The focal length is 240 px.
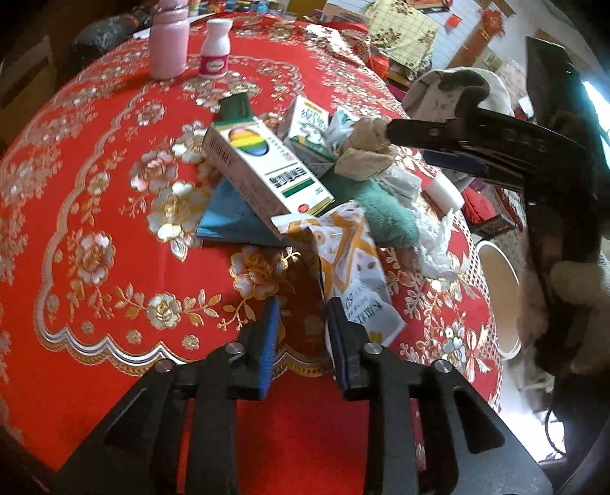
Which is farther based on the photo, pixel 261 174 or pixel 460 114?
pixel 460 114

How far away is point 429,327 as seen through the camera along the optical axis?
0.202m

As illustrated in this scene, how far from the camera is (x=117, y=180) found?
17.2 centimetres

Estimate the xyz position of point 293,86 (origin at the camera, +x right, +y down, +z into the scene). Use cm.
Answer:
(-1.5, -28.6, 34.1)

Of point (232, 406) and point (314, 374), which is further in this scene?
point (314, 374)

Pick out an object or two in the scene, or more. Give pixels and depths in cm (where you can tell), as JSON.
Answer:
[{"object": "rainbow circle", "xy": [249, 141], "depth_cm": 15.8}, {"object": "pale bin", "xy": [500, 293], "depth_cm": 44.0}, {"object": "crumpled brown paper ball", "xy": [366, 152], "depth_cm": 16.8}, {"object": "red tablecloth", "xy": [95, 213]}, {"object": "orange-white snack wrapper", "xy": [351, 259], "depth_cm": 15.0}]

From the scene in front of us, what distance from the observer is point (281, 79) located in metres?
0.347

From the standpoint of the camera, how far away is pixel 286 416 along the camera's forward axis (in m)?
0.135

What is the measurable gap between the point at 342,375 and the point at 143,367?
138 millimetres

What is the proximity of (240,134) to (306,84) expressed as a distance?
1.001 feet

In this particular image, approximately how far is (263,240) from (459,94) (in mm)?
976

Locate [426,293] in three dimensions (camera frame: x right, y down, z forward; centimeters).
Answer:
(13.0, 4.7, 21.9)

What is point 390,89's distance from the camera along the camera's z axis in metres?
1.369

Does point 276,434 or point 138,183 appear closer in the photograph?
point 276,434

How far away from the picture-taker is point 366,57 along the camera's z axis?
0.564 metres

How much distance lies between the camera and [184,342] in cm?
13.8

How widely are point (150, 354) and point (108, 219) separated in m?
0.122

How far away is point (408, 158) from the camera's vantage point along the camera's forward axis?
334 millimetres
